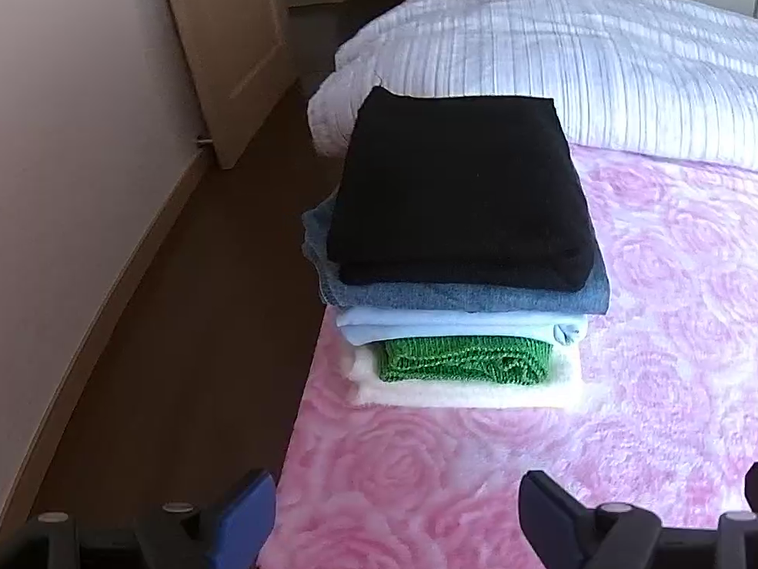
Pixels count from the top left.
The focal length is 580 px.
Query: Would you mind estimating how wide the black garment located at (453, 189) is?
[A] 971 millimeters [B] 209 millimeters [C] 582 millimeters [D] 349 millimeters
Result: B
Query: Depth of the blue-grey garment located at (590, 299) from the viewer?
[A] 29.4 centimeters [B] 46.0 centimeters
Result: B
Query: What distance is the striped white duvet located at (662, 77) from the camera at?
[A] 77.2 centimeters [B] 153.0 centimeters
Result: A
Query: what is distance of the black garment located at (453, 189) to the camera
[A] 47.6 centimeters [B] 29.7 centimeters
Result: A
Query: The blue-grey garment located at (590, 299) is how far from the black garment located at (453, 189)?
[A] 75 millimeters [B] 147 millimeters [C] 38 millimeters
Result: B
